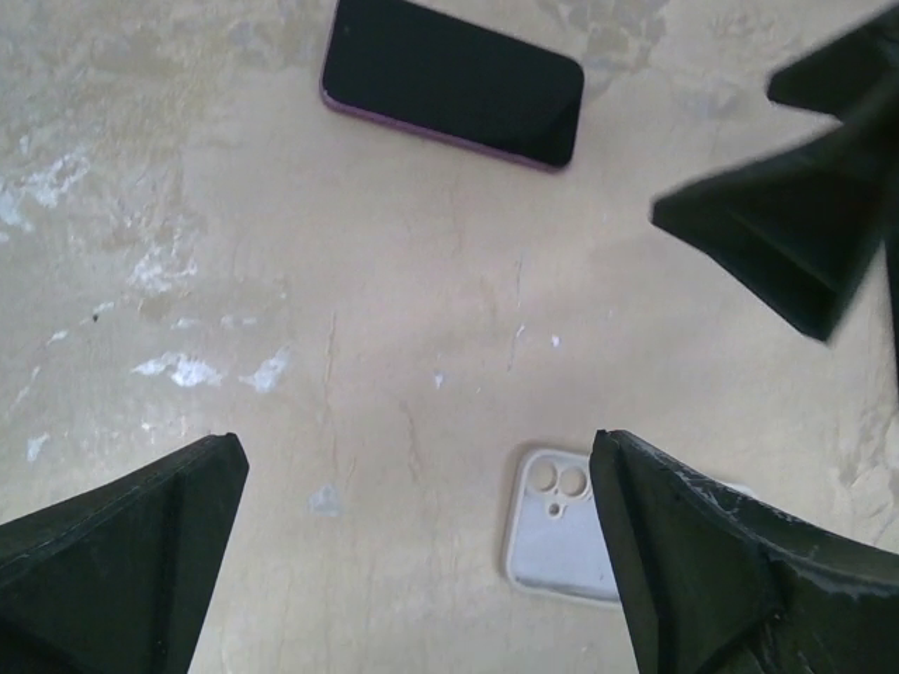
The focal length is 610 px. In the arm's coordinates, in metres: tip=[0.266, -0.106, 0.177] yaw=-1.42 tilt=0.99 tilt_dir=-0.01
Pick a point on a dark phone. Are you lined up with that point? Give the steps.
Dark phone: at (426, 73)
Where the gripper would land, going straight down: (355, 435)
Gap right in the picture ≈ 0.033 m
Gap up in the picture ≈ 0.195 m
Picture right, in the arm's axes = (cos(yaw), sin(yaw)) = (cos(-1.42), sin(-1.42)) = (0.150, -0.989)
Picture up, in the arm's axes = (-sin(yaw), cos(yaw)) = (0.989, 0.150)
Move = gap right × picture right + gap up × picture up = 0.033 × (0.150, -0.989) + 0.195 × (0.989, 0.150) = (0.198, -0.003) m
New position = tip + move = (0.266, -0.106) + (0.198, -0.003) = (0.464, -0.109) m
Distance to move = √(0.198² + (-0.003)²) = 0.198 m
Lined up (within 0.02 m)? 0.198 ≥ 0.02, so no
